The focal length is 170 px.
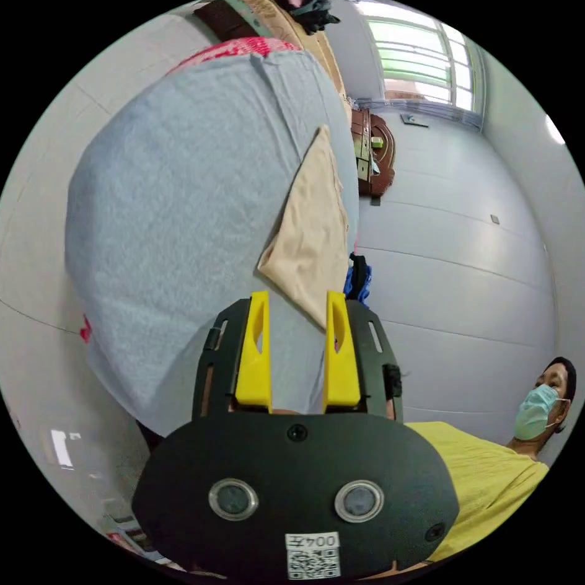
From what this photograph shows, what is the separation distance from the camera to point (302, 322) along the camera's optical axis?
1.611 ft

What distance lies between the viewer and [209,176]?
15.6 centimetres

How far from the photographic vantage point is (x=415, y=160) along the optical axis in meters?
1.868

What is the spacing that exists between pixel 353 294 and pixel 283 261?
3.220 feet

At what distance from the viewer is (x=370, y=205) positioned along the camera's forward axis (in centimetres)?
199.4

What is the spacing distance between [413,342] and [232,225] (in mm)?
1852

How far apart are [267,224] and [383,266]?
181.3 cm

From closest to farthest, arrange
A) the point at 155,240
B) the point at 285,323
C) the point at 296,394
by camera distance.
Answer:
the point at 155,240
the point at 285,323
the point at 296,394

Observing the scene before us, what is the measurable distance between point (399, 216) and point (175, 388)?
2436mm

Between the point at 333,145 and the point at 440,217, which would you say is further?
the point at 440,217

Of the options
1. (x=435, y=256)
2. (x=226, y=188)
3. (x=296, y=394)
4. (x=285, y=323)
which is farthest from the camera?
(x=435, y=256)

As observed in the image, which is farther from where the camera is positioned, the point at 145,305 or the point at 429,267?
the point at 429,267

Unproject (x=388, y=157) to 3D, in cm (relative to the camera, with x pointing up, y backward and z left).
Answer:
(213.3, -200.5, -147.1)

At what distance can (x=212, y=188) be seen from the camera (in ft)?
0.539

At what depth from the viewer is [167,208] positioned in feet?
0.410

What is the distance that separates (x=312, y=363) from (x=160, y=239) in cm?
68.3

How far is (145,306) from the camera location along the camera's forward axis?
0.121m

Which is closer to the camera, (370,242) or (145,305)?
(145,305)

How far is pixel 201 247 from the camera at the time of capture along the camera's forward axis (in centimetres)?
17.1

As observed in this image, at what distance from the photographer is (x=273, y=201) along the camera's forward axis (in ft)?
0.908

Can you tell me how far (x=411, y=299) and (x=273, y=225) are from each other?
5.860 feet

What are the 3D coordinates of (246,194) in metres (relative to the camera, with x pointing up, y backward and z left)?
(0.134, -0.216, 0.064)

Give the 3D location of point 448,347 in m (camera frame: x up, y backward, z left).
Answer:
(-0.545, -1.265, -1.565)
